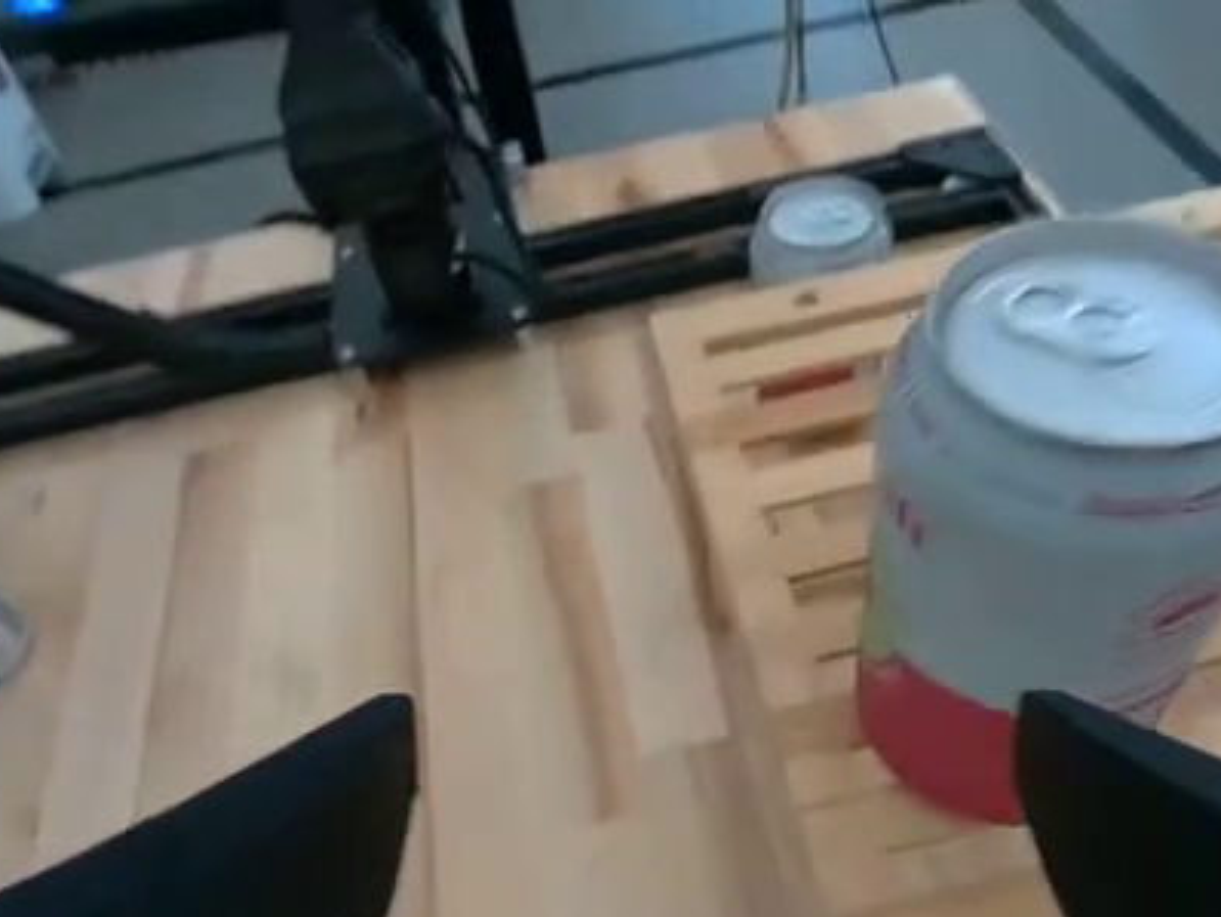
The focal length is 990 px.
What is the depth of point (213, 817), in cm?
7.4
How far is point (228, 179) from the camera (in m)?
2.518
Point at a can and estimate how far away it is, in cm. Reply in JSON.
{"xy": [1056, 504], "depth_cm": 15.1}
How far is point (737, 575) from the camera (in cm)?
28.5
